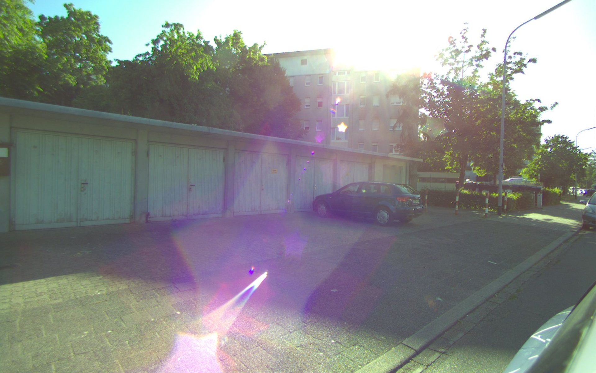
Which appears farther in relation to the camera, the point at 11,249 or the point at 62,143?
the point at 62,143

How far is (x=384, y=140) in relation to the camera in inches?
1376

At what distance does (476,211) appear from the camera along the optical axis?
591 inches

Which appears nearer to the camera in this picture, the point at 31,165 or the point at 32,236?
the point at 32,236

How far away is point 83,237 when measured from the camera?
673 cm

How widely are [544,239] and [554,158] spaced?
1307 inches

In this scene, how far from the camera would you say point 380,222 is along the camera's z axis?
33.2ft

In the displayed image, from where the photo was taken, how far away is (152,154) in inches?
353

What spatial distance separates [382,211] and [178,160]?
666 cm

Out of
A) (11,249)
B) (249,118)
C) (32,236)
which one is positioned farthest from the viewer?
(249,118)

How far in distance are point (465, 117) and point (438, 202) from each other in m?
5.32

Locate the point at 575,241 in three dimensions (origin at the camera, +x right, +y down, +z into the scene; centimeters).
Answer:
(794, 161, 871)

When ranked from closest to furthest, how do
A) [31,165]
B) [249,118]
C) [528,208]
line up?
[31,165] < [528,208] < [249,118]

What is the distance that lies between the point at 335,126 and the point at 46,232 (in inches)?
1273

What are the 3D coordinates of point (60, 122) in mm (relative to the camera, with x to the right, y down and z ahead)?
(-5620, -1388, 7425)

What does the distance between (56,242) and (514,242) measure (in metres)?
10.6

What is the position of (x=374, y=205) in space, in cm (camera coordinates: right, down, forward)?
(270, 74, 1029)

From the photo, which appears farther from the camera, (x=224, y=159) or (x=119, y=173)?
(x=224, y=159)

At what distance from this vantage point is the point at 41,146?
7.29 m

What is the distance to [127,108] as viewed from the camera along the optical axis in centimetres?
1732

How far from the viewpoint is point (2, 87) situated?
13.4 meters

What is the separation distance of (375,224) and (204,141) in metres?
6.07

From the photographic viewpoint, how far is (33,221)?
23.8ft
